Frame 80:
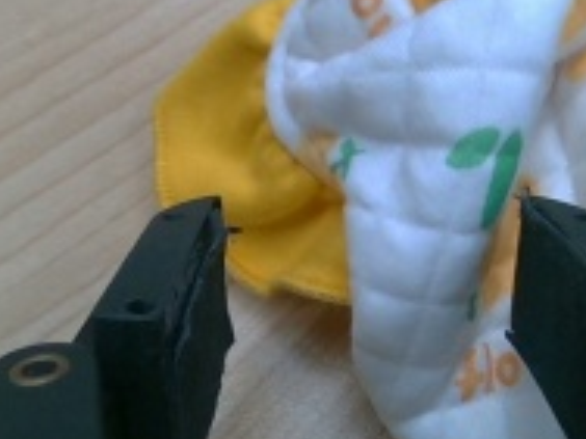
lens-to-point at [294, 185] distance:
12.4 cm
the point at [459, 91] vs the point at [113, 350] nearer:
the point at [113, 350]
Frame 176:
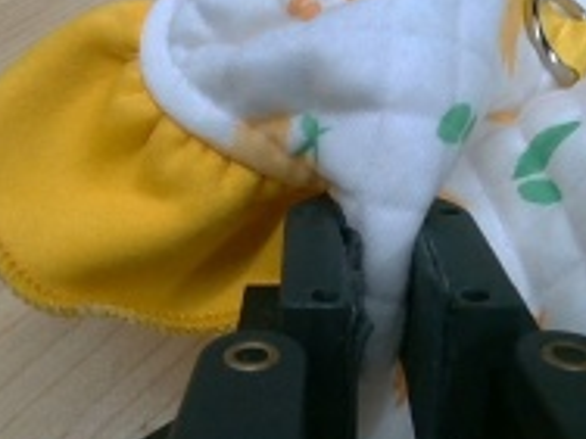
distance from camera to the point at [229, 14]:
9.9 cm
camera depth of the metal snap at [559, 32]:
14.0 cm
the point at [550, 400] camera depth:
6.3 cm
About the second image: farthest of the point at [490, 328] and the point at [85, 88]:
the point at [85, 88]
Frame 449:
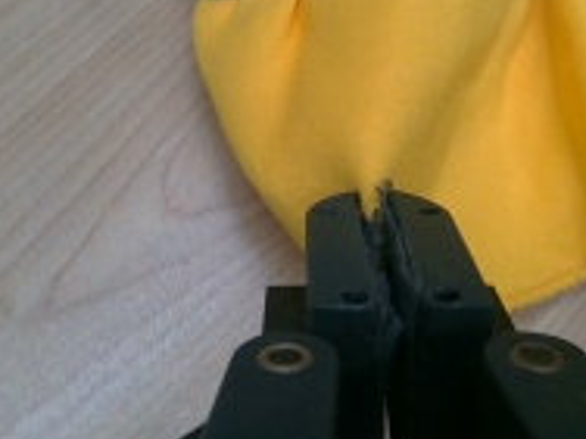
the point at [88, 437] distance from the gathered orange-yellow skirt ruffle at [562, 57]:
11.2 cm
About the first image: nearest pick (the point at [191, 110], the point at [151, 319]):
the point at [151, 319]
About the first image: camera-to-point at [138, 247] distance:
8.7 cm
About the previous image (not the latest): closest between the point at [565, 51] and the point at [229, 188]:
the point at [229, 188]
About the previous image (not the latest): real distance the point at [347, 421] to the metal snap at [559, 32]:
10.0 cm
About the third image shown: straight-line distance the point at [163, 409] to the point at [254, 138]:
5.0 cm
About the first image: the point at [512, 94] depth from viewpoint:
9.7 cm
